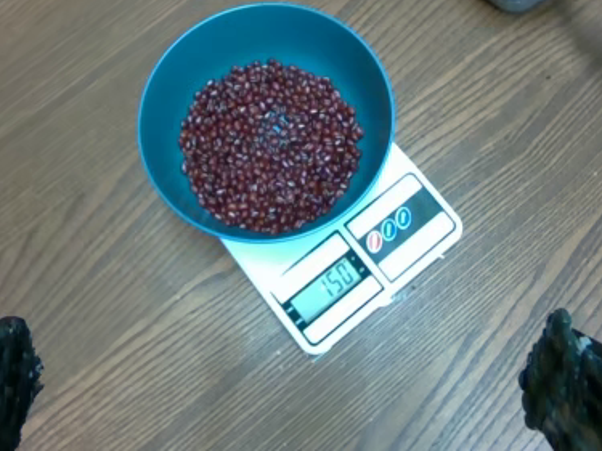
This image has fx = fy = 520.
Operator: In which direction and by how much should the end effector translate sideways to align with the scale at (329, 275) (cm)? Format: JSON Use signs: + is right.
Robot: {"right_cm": 2.9}
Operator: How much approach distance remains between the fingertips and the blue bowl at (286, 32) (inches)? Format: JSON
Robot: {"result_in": 12.5}
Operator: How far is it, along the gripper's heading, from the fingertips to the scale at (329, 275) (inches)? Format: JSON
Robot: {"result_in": 9.5}
